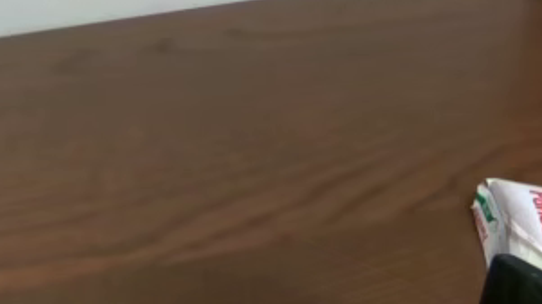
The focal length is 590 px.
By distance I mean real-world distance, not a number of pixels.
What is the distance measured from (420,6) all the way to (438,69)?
134mm

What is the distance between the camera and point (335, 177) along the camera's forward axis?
38.9cm

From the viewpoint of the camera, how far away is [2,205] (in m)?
0.357

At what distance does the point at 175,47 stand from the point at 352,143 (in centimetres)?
20.7

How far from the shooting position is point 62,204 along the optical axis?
0.360 m

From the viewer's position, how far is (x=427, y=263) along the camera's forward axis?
33.2cm

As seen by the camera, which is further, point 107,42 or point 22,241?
point 107,42

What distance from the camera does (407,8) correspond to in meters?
0.606

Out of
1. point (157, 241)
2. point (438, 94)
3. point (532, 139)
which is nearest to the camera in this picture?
point (157, 241)

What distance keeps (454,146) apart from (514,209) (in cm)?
9.4

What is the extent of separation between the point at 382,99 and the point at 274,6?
20.1cm

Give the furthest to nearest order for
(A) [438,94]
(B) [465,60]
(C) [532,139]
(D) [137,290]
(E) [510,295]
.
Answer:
(B) [465,60]
(A) [438,94]
(C) [532,139]
(D) [137,290]
(E) [510,295]

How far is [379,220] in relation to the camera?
35.8 cm

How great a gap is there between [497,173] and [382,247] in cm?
10.4

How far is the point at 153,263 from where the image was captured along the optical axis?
1.063ft

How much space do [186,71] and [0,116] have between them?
0.159 meters

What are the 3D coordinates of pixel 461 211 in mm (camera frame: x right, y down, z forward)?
(109, 33, 365)

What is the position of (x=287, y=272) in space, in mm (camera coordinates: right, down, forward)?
(7, 64, 323)

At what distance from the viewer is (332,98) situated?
1.534 feet

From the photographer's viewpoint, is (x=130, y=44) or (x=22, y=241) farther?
(x=130, y=44)

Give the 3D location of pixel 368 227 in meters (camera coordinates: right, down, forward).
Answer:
(0.054, 0.042, 0.352)

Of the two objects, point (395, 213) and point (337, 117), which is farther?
point (337, 117)

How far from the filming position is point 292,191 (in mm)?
377
